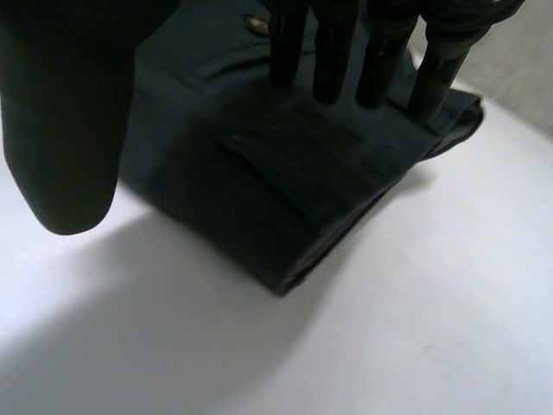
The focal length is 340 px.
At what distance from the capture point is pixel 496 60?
57.5 centimetres

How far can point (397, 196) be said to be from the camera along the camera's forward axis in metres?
0.295

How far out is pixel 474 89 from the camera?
2.002 ft

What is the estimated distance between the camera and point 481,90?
605mm

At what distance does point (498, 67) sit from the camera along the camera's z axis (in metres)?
0.577
